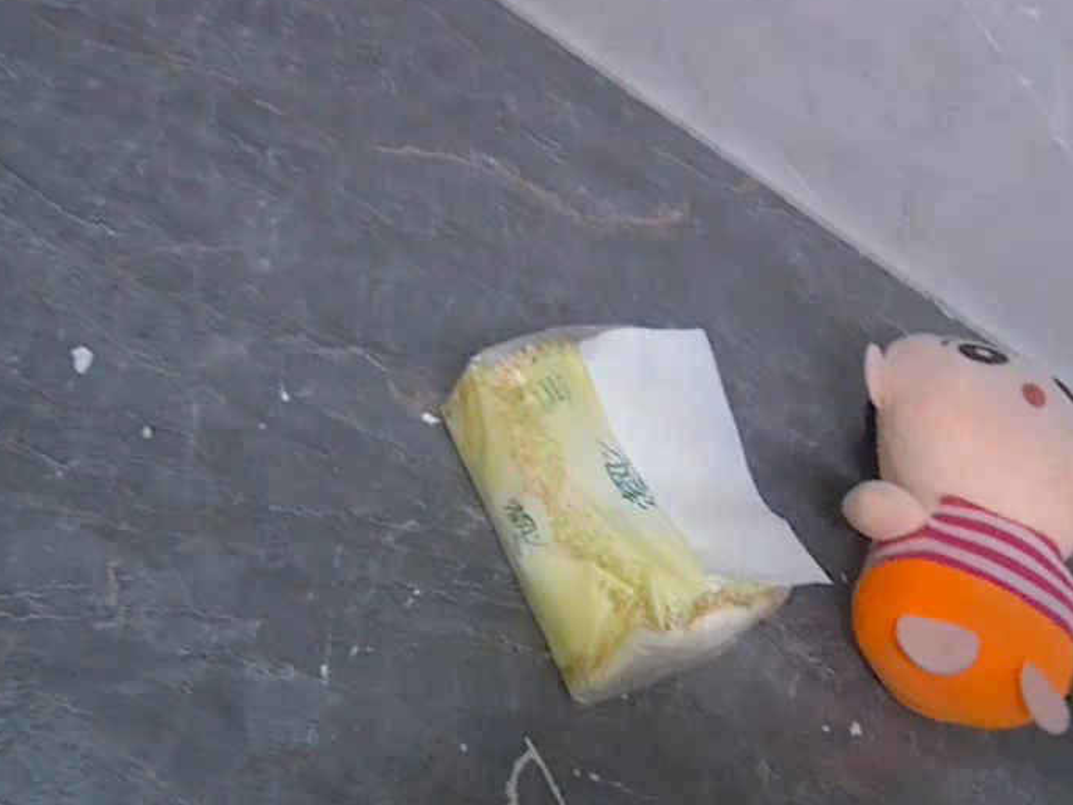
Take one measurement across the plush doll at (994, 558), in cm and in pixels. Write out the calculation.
Real size ≈ 15.8 cm
Opposite edges: (977, 342), (1008, 727)
Size in the image = √((1008 - 977)² + (727 - 342)²) = 386 px
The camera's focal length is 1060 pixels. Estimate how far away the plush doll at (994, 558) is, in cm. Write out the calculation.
Distance = focal length · real size / size in the image = 1060 · 15.8 / 386 = 43.4 cm
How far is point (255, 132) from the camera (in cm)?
46.2
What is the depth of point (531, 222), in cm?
51.1
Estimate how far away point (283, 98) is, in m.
0.48
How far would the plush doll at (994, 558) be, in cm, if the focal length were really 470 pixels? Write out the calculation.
Distance = focal length · real size / size in the image = 470 · 15.8 / 386 = 19.2 cm
